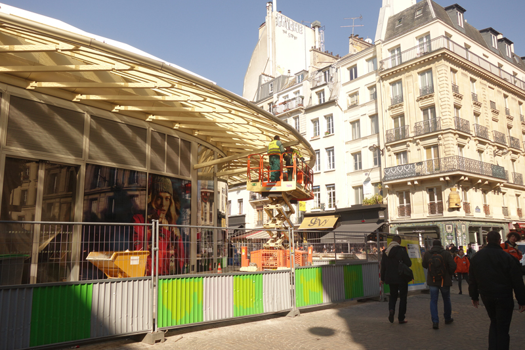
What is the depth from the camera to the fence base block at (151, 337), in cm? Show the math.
Edge pixels: (141, 341), (164, 336)
True size across the line of sight: about 38.3 cm
Apparent size = sqrt((164 - 141)^2 + (341 - 336)^2) = 24 px
Focal length: about 410 px
Depth = focal length * true size / apparent size = 410 * 38.3 / 24 = 654.3 cm
